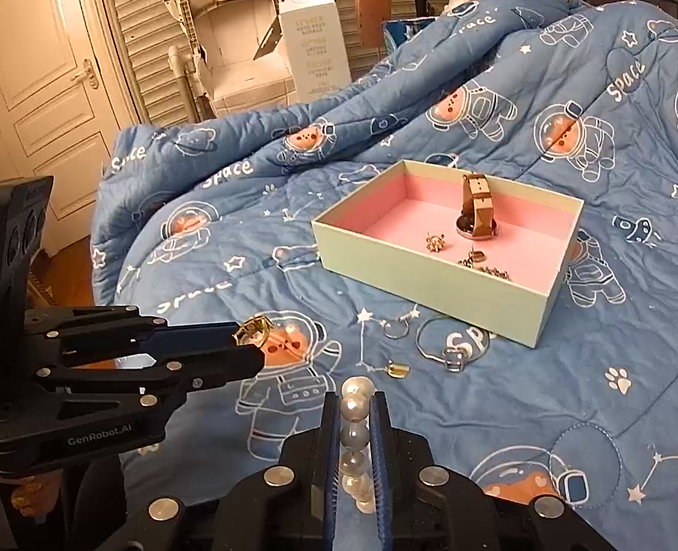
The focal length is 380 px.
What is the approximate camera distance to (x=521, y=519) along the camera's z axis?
5.7 cm

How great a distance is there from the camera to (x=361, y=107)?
0.47 metres

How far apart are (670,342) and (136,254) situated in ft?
1.85

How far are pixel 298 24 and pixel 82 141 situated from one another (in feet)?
6.11

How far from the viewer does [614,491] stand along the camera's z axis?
14.4 centimetres

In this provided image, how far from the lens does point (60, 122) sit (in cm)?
162.4

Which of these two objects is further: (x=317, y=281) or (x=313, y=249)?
(x=313, y=249)

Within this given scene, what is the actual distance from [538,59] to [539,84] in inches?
1.29

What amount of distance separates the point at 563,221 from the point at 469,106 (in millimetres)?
190

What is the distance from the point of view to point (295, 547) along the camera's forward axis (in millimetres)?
57

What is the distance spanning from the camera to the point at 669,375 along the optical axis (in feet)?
0.60

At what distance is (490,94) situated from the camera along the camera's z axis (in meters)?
0.39

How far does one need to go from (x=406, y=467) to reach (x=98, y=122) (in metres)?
2.39

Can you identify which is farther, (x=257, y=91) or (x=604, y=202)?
(x=257, y=91)

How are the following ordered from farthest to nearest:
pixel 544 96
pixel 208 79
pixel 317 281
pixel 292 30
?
pixel 208 79
pixel 292 30
pixel 544 96
pixel 317 281

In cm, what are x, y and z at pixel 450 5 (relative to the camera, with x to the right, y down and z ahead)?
(25.5, -64.7, 69.6)

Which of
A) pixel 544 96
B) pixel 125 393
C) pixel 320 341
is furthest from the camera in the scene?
pixel 544 96

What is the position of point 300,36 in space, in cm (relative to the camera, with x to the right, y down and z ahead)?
(-7.9, -47.0, 63.1)

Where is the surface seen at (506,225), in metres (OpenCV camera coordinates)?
(0.167, -0.052, 0.348)

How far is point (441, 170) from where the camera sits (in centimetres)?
37.0

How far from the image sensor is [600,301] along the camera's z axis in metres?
0.25

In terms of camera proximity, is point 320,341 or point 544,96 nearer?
point 320,341

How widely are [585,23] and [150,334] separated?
1.792 ft
